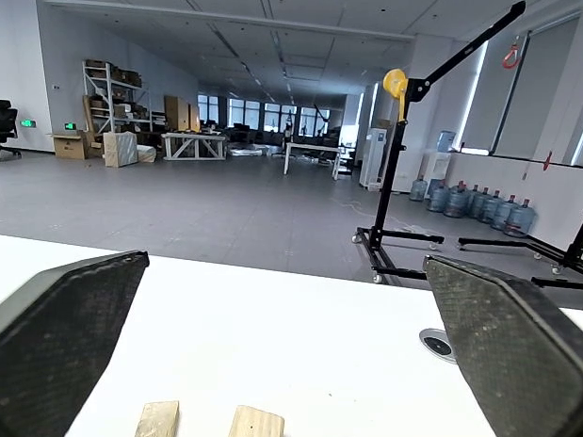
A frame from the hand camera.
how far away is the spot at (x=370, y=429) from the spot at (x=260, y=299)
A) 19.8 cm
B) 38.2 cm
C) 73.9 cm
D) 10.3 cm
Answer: A
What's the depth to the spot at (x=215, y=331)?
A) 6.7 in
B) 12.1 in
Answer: B
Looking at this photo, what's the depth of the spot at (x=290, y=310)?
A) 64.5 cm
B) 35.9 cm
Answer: B
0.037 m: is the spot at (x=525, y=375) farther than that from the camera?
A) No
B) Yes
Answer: B
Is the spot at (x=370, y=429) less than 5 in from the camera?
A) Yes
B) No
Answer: B
